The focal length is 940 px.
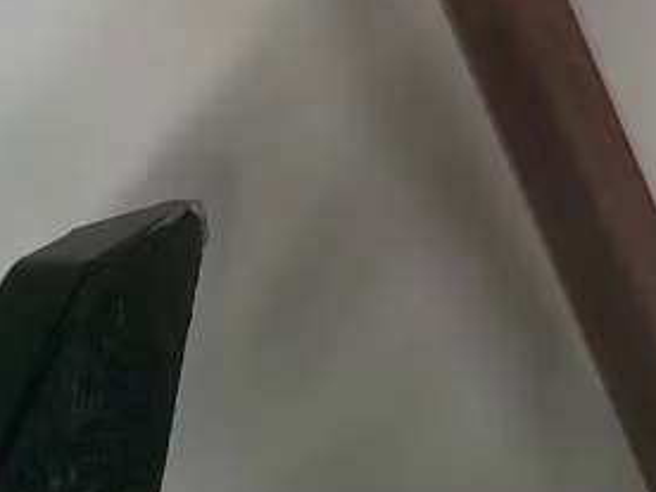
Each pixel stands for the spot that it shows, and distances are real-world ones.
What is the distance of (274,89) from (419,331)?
38 millimetres

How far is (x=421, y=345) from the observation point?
121 millimetres

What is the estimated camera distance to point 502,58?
8.9cm

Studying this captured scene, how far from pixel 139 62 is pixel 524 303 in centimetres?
6.2

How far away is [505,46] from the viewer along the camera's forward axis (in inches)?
3.48

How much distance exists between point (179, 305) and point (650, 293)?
0.154ft

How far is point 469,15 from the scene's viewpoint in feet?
0.296

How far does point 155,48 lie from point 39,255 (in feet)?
0.191

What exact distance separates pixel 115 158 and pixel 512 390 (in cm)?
6.1

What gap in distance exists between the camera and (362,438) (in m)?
0.119

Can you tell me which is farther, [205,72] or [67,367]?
[205,72]

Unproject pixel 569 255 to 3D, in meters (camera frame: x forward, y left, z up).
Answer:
(0.090, -0.024, -0.001)

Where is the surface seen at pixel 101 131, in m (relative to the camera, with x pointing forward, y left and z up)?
(0.132, 0.031, 0.016)

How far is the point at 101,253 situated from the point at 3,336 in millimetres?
10

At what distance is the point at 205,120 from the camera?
0.130 meters

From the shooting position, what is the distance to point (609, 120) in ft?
0.289

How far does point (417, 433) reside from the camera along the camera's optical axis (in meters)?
0.119

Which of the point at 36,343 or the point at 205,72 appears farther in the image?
the point at 205,72

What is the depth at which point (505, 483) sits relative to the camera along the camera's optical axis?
0.386 feet

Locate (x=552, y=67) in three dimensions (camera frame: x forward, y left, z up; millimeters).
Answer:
(88, -22, 17)
